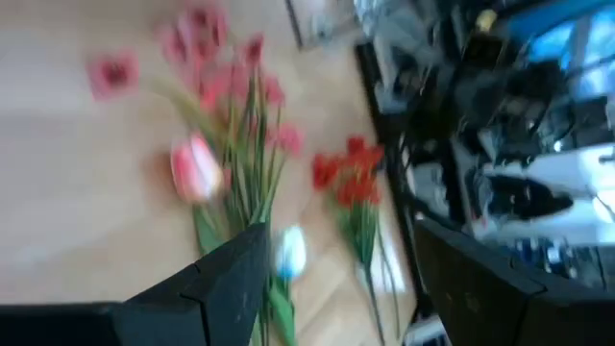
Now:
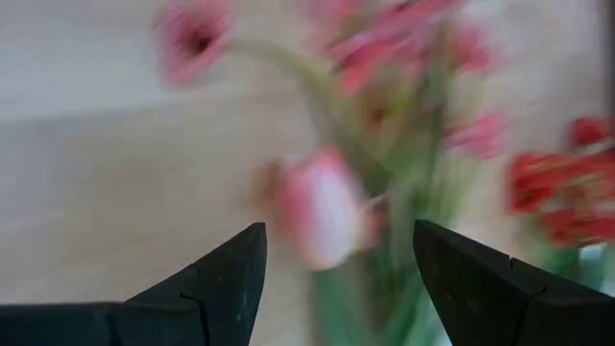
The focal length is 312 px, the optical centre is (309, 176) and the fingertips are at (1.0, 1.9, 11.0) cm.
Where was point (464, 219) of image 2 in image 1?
[282, 186]
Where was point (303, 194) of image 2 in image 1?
[188, 157]
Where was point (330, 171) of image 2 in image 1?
[201, 147]
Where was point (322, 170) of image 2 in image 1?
[197, 146]
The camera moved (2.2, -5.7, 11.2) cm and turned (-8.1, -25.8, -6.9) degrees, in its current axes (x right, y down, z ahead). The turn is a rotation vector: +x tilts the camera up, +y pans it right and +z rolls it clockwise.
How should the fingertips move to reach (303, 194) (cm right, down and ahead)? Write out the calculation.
In image 1: (188, 157)
Lens distortion: small
Corrected for the turn = (188, 157) rotated by (8.1, 25.8, 6.9) degrees = (339, 109)
Parallax in y = 109 − 194 = -85 px
Pixels from centre = 109 − 176 = -67 px
Depth = (focal length × move down − pixels from centre × move ahead) ÷ parallax = (312 × (-5.7) − (-67) × 11.2) ÷ (-85) = (-1778.4 − (-750.4)) ÷ (-85) = -1028 ÷ (-85) = 12.1 cm
Right of the camera = (x − centre x) × depth ÷ focal length = (303 − 309) × 12.1 ÷ 312 = -0.2 cm
Down from the camera = (y − centre y) × depth ÷ focal length = (194 − 176) × 12.1 ÷ 312 = 0.7 cm
From the fingertips = (right, down, depth) − fingertips = (-0.2, 0.7, 12.1) − (1.0, 1.9, 11.0) = (-1.2, -1.2, 1.1) cm
If I closed now, would that point be between the fingertips? maybe
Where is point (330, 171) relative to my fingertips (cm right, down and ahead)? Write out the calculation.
In image 1: (201, 147)
Lens distortion: small
Corrected for the turn = (201, 147) rotated by (8.1, 25.8, 6.9) degrees = (352, 99)
Parallax in y = 99 − 171 = -72 px
Pixels from centre = 99 − 176 = -77 px
Depth = (focal length × move down − pixels from centre × move ahead) ÷ parallax = (312 × (-5.7) − (-77) × 11.2) ÷ (-72) = (-1778.4 − (-862.4)) ÷ (-72) = -916 ÷ (-72) = 12.7 cm
Right of the camera = (x − centre x) × depth ÷ focal length = (330 − 309) × 12.7 ÷ 312 = 0.9 cm
Down from the camera = (y − centre y) × depth ÷ focal length = (171 − 176) × 12.7 ÷ 312 = -0.2 cm
From the fingertips = (right, down, depth) − fingertips = (0.9, -0.2, 12.7) − (1.0, 1.9, 11.0) = (-0.1, -2.1, 1.7) cm
If I closed now, would that point be between the fingertips? no
